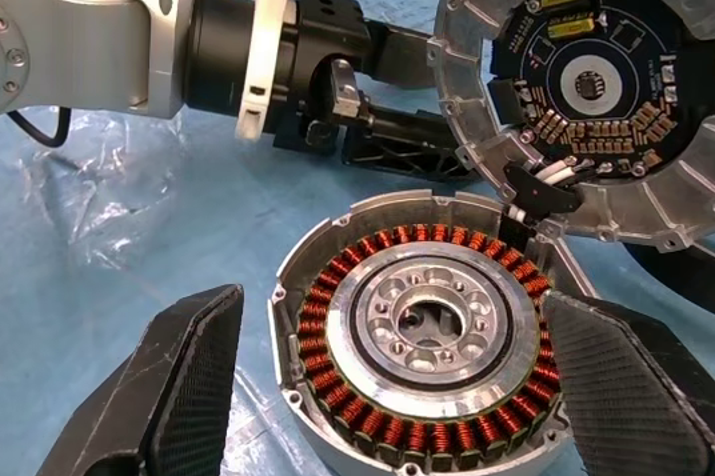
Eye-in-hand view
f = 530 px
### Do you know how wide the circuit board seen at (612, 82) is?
5.0 centimeters wide.

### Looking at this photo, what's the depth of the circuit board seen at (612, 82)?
12.0 centimeters.

